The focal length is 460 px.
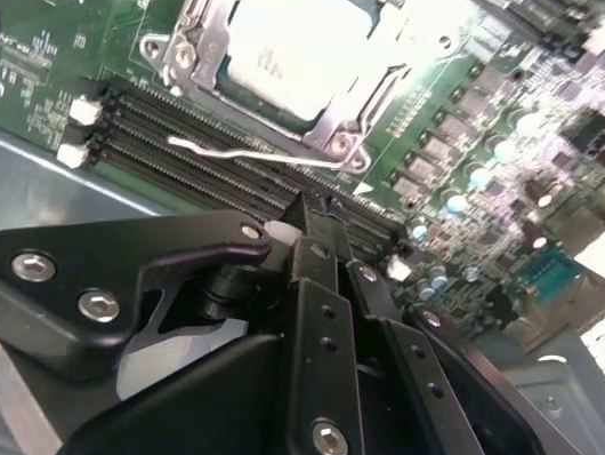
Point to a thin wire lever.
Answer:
(240,150)

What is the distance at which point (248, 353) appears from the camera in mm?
80

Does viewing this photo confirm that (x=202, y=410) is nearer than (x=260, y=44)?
Yes

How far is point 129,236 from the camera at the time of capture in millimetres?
86

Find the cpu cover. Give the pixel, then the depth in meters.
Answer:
(198, 34), 0.164 meters

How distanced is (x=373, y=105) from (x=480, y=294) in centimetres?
11.9

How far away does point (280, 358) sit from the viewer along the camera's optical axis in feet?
0.265

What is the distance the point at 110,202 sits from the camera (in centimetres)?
19.5

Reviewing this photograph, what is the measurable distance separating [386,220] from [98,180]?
0.428 ft

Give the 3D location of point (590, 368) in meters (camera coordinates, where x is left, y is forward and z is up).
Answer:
(-0.119, 0.188, -0.058)

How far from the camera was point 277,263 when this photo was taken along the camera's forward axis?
0.372 feet

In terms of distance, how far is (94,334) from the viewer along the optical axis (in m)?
0.063

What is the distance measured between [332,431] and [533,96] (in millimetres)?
166

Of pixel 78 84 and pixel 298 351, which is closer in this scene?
pixel 298 351

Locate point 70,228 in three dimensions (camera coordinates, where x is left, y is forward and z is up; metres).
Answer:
(0.042, 0.080, 0.000)

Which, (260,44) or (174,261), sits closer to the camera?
(174,261)

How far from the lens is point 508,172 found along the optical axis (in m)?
0.199

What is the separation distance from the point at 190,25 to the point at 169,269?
0.110 meters

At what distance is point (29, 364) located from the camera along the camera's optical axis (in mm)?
64
